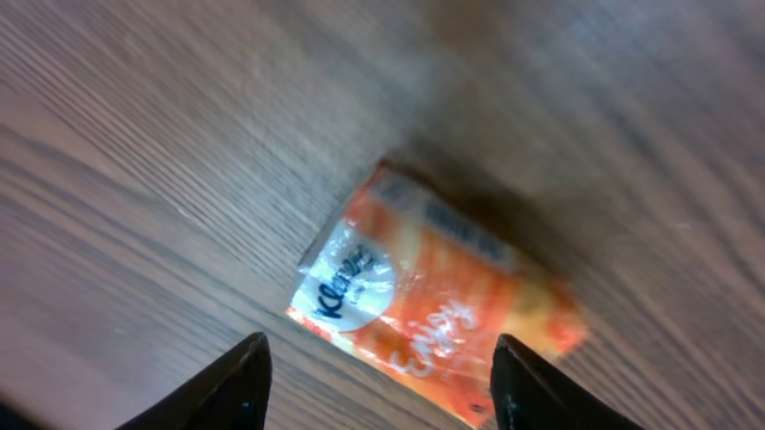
The lateral offset of the packet located at (418, 287) from the gripper fingertips is 1.0 centimeters right.
In the gripper's frame, the packet located at (418, 287) sits relative to its pointing line, up or down, at 1.2 centimeters up.
